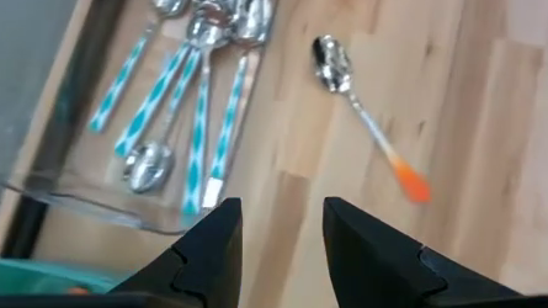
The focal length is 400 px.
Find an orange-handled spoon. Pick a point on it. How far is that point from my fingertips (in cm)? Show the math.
Where the fingertips would meet: pixel (283, 217), depth ≈ 11.0 cm
Orange-handled spoon: pixel (331, 60), depth ≈ 35.3 cm
Ahead = object depth - fingertip depth = 35.3 - 11.0 = 24.3 cm
Right of the fingertips ≈ 6.6 cm
Down from the fingertips ≈ -9.6 cm
Distance = √(ahead² + right² + down²) = √(24.3² + 6.6² + (-9.6)²) = 26.9 cm
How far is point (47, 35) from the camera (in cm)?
128.8
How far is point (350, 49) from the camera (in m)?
0.376
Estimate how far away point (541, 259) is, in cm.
33.5
